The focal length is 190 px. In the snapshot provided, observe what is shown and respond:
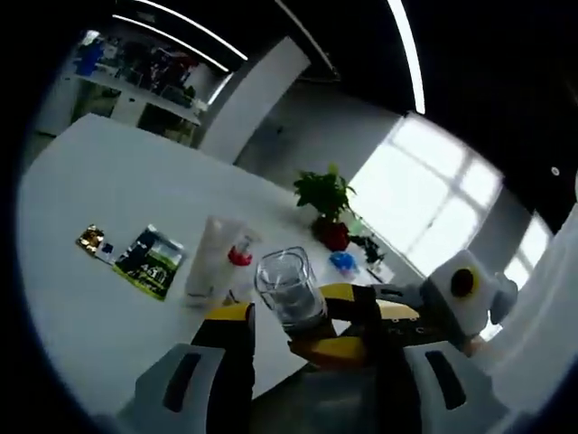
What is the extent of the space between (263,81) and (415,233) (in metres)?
2.857

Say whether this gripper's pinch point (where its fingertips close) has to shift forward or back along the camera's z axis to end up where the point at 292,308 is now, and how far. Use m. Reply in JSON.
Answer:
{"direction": "back", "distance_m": 0.033}

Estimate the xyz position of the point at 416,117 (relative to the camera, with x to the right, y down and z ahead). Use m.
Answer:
(1.556, -1.482, 2.090)

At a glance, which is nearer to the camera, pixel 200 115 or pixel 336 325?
pixel 336 325

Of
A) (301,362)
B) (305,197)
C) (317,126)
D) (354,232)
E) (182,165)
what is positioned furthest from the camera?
(317,126)

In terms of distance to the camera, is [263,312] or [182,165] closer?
[263,312]

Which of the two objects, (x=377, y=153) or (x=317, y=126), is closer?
(x=377, y=153)

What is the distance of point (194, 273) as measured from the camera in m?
0.244

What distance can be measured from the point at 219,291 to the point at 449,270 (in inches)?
13.02

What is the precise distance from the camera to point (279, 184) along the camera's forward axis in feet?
9.851

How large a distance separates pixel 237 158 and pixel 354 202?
240.0 cm

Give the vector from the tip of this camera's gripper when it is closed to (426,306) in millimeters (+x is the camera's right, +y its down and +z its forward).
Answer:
(115, 28, 18)

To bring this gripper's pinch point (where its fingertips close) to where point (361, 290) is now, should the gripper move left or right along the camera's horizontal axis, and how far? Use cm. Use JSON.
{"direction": "right", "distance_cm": 4.8}

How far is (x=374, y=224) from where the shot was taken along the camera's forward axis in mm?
2292

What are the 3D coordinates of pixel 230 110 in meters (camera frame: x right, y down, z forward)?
(-1.059, -1.548, 2.170)

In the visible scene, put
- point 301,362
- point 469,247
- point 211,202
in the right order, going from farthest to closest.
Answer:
1. point 469,247
2. point 211,202
3. point 301,362

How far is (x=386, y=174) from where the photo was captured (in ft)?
7.462

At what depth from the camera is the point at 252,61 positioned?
6.324 feet

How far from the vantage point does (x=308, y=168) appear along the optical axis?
2782 mm

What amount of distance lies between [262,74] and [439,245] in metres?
3.180

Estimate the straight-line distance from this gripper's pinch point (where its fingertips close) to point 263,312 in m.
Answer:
0.303

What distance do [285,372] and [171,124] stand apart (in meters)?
3.182

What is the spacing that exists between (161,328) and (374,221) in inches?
93.04

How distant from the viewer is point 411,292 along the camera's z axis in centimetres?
15.7

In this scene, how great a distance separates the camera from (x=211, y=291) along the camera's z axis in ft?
0.910

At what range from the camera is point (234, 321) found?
0.084 meters

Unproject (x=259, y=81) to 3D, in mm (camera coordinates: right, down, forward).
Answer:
(-664, -1963, 2082)
